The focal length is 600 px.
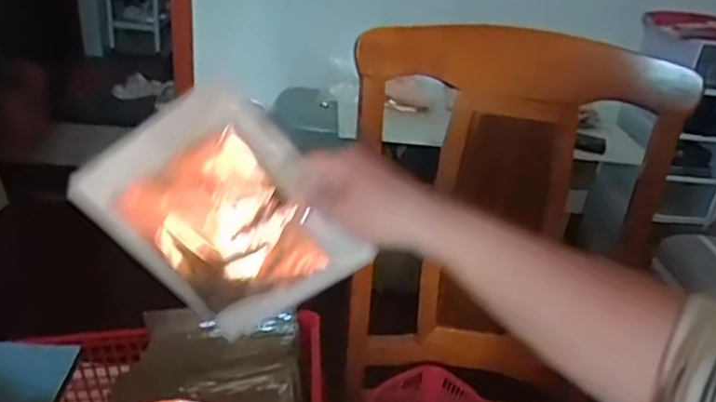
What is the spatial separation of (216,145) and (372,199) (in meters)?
0.133

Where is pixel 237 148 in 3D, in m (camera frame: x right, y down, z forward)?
(-0.094, -0.041, 0.472)

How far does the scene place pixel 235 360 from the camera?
81.0 centimetres

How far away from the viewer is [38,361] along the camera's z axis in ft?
1.639

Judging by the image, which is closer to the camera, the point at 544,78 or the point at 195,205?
the point at 195,205

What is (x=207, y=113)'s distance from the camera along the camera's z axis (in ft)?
1.528

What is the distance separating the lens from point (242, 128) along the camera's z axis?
465 mm

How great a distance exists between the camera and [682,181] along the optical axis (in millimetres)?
2238

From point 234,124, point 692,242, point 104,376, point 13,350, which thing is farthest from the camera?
point 692,242

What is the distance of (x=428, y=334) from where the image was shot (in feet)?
3.089

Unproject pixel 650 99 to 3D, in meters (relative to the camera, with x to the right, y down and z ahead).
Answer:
(0.438, -0.153, 0.901)

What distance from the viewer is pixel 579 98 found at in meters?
0.829

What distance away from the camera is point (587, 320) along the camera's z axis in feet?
1.322

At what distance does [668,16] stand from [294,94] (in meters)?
1.611

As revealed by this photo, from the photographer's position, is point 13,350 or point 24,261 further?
point 24,261

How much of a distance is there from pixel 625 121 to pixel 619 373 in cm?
175.1

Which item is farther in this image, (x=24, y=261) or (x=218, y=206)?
(x=24, y=261)

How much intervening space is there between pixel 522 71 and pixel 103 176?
1.850ft

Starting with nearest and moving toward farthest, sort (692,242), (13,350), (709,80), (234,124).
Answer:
(234,124)
(13,350)
(692,242)
(709,80)

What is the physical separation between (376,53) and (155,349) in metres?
0.504

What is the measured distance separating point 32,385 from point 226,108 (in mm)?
268

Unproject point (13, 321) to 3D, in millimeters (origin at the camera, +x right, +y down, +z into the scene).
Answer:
(-1322, 463, 2311)

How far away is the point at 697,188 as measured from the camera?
7.422ft
